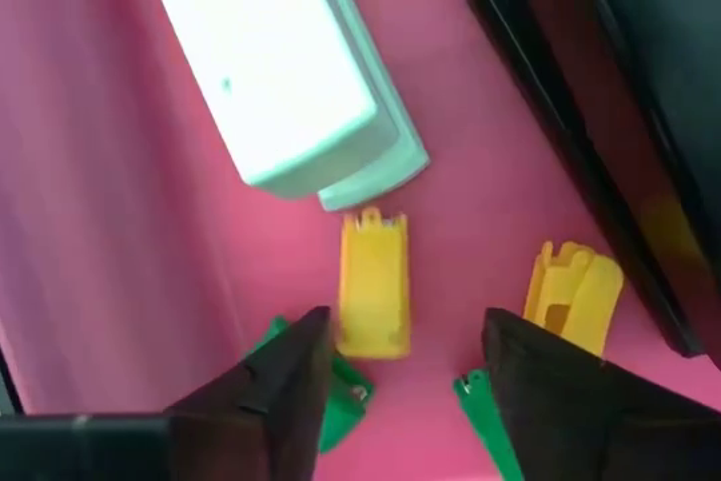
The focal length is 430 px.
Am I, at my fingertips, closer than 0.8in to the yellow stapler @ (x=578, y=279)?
No.

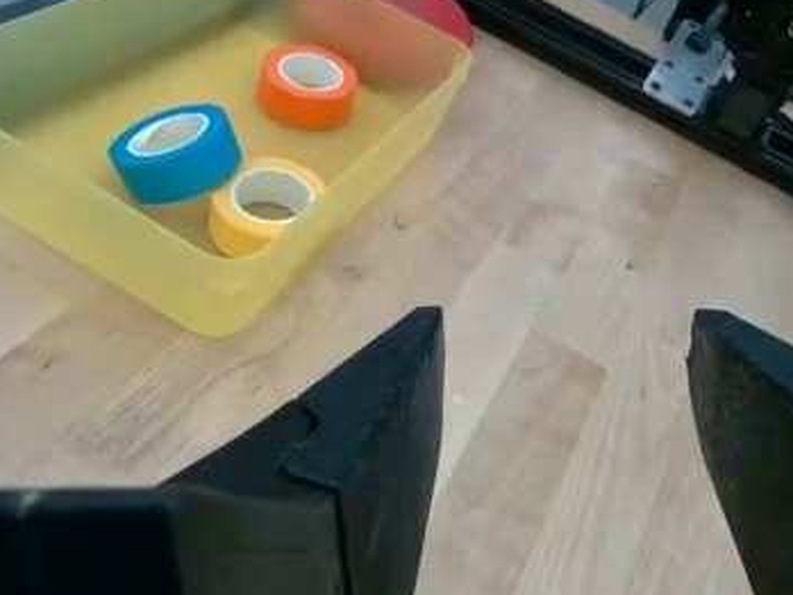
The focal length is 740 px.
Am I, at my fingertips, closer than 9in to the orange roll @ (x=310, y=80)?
No.

